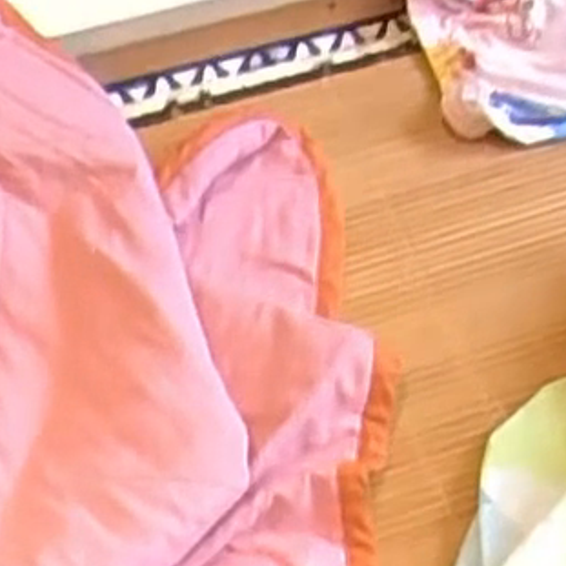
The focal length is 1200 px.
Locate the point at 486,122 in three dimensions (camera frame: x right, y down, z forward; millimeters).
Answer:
(141, -110, 827)

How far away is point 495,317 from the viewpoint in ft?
2.515

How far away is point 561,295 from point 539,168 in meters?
0.103

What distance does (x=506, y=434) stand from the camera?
69.5 cm

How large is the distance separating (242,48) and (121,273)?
252mm

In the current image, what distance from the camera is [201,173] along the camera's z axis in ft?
2.557

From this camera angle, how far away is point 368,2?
89.0 centimetres

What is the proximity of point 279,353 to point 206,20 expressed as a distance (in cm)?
27.1

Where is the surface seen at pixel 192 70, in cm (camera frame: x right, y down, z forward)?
(-6.6, -15.5, 88.3)

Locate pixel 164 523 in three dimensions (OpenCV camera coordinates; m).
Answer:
(-0.060, 0.122, 0.608)

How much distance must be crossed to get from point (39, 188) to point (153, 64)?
0.577 ft

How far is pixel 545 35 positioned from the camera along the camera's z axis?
863mm

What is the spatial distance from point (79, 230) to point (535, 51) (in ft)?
1.182

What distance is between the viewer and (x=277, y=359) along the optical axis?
71.8 centimetres

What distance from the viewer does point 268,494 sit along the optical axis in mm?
653

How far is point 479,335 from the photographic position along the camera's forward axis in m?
0.761

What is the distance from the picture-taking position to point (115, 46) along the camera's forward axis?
84.8cm

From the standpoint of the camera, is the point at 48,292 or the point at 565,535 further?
the point at 48,292
